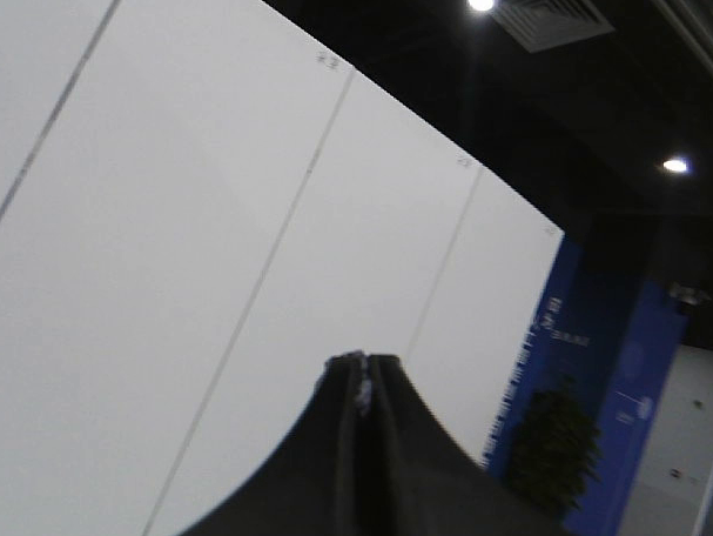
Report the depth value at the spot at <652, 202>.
Roughly 519 centimetres from the viewpoint.
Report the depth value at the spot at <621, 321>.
Roughly 525 centimetres from the viewpoint.
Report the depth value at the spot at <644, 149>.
Roughly 448 centimetres from the viewpoint.
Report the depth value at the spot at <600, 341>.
Roughly 534 centimetres from the viewpoint.
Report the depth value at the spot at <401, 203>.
Roughly 121 centimetres from the viewpoint.
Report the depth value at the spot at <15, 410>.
Roughly 85 centimetres from the viewpoint.
